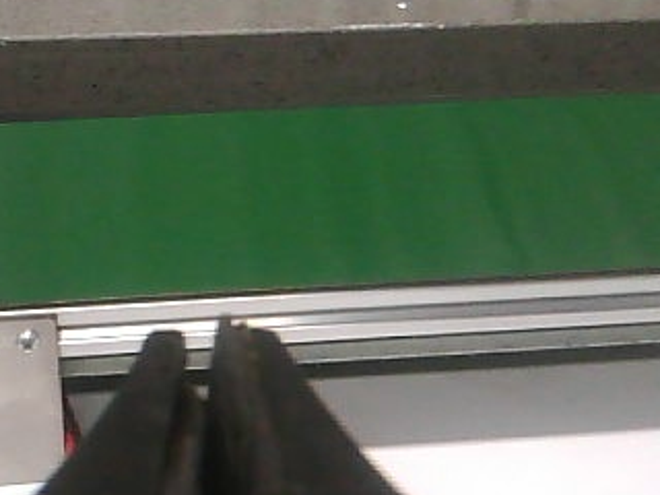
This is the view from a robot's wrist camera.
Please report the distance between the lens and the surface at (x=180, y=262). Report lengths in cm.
About 35.2 centimetres from the camera.
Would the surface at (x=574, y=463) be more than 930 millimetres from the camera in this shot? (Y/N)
N
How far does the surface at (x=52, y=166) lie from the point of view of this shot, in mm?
410 millimetres, roughly.
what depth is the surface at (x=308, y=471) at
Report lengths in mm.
Somewhere near 86 millimetres.
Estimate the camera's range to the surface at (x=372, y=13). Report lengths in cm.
52.5 centimetres from the camera.
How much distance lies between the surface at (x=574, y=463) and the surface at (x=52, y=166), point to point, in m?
That's roughly 0.231 metres.
